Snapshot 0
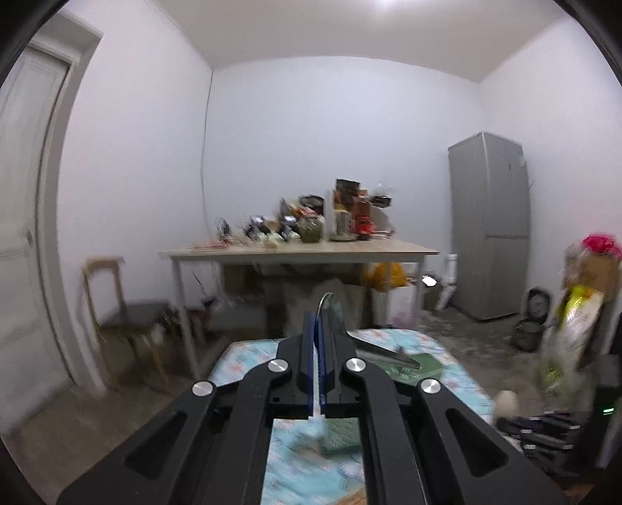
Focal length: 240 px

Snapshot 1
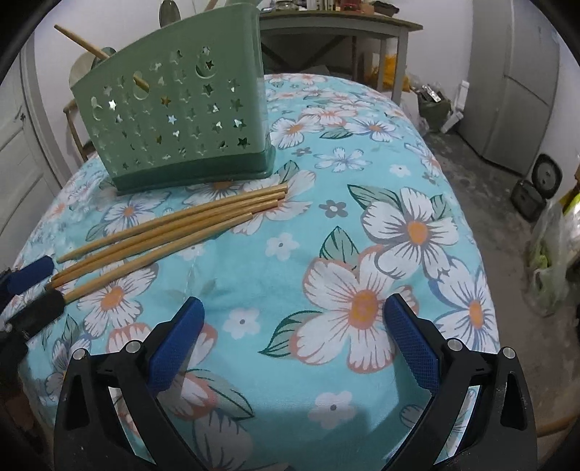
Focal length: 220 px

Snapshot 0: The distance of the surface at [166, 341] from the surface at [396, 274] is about 190 cm.
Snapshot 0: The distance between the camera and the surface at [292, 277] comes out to 189 cm.
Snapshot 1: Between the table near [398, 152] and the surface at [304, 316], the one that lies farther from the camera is the table near [398, 152].
